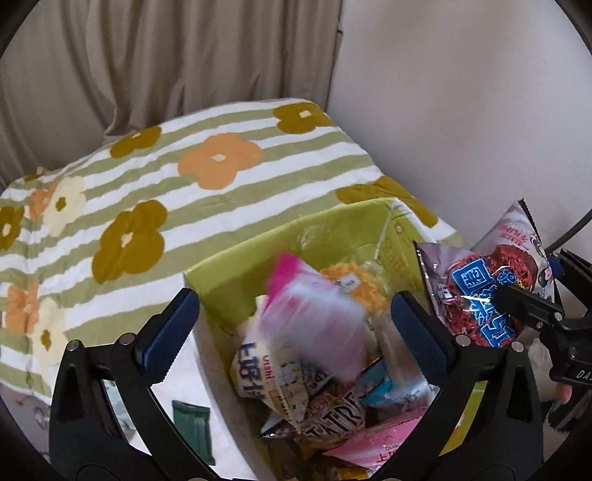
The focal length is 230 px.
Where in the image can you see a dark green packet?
(192, 426)

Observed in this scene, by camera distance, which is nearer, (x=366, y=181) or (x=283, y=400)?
(x=283, y=400)

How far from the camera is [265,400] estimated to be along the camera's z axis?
0.15m

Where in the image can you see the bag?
(485, 289)

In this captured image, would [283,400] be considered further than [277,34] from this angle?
No

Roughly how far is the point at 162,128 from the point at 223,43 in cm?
49.9

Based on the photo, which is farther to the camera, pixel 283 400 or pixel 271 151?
pixel 271 151

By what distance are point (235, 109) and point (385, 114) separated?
0.69 meters

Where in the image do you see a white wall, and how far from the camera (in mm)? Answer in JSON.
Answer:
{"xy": [463, 111], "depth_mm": 512}

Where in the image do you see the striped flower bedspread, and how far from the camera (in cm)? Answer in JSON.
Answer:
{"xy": [185, 178], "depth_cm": 71.8}

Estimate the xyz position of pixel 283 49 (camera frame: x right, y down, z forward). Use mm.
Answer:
(-59, -930, 908)

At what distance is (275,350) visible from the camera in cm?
17.0

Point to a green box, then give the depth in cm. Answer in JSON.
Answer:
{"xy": [237, 266], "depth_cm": 21.9}

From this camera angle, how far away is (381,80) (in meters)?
0.78

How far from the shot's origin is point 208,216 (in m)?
0.64

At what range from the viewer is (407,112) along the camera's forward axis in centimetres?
73.5

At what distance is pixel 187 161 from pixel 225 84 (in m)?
0.51

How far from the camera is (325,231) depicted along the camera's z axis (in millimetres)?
257

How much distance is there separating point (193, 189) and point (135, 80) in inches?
26.64

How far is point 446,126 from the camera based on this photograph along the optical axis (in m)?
0.60

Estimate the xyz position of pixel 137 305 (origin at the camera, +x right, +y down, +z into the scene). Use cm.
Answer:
(-40.5, 20.0, 45.8)

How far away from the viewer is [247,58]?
0.89m
